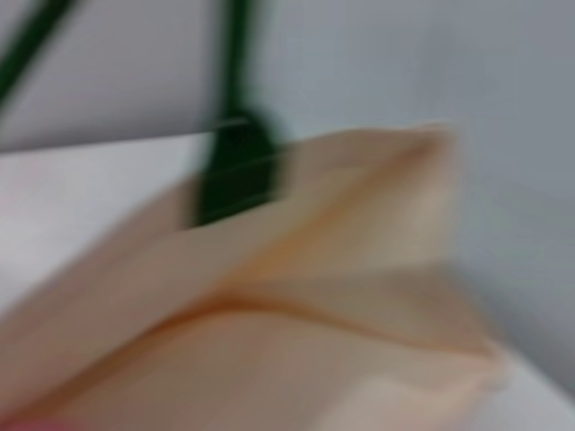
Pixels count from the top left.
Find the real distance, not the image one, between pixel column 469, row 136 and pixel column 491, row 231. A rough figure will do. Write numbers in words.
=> Eight centimetres.
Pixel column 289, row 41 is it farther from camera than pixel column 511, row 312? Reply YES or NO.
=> YES.
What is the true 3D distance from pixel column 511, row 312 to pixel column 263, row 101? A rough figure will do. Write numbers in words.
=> Fifty centimetres.
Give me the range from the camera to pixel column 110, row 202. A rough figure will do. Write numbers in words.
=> Fifty-five centimetres.
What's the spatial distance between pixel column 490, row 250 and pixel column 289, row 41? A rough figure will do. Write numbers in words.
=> Forty centimetres.
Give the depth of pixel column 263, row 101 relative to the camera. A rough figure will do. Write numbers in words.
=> Eighty-two centimetres.
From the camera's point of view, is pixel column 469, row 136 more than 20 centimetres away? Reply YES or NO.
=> YES.
